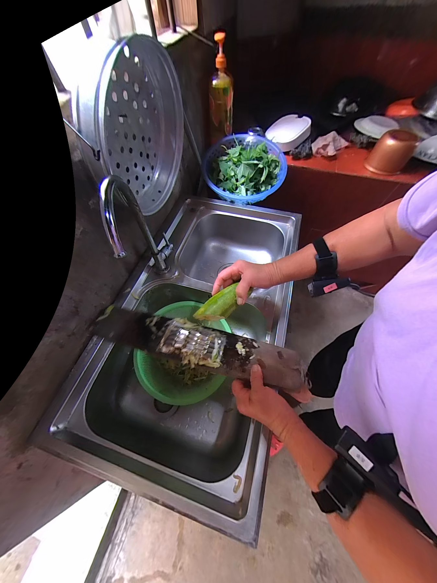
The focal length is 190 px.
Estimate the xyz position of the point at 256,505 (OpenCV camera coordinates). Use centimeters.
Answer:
(6.3, 35.4, 31.1)

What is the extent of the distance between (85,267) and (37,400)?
0.28m

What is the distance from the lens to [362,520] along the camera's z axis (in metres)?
0.22

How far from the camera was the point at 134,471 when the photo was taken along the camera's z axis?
0.34m

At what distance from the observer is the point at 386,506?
221 mm

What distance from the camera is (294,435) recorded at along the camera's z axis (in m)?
0.29

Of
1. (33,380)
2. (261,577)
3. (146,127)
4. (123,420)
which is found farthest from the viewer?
(261,577)

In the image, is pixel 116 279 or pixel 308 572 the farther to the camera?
pixel 308 572

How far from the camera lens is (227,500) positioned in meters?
0.33

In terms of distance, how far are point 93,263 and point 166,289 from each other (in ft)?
0.69

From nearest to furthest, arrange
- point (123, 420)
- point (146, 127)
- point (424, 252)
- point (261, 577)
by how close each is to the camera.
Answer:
1. point (424, 252)
2. point (146, 127)
3. point (123, 420)
4. point (261, 577)

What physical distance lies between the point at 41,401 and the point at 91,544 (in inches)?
35.26

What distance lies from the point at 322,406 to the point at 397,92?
5.872 ft

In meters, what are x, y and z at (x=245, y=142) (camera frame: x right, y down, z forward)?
(0.106, -0.573, 0.724)

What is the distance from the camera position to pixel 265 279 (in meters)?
0.39

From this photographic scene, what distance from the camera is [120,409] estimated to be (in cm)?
51.4

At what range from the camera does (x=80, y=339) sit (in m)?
0.44

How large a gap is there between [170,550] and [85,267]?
1.22 m

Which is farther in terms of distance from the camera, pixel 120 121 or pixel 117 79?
pixel 120 121

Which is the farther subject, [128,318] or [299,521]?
[299,521]

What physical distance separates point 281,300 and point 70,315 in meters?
0.49

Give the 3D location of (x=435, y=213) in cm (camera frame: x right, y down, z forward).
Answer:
(24.3, -8.7, 21.0)

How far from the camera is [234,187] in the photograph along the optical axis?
69.1cm
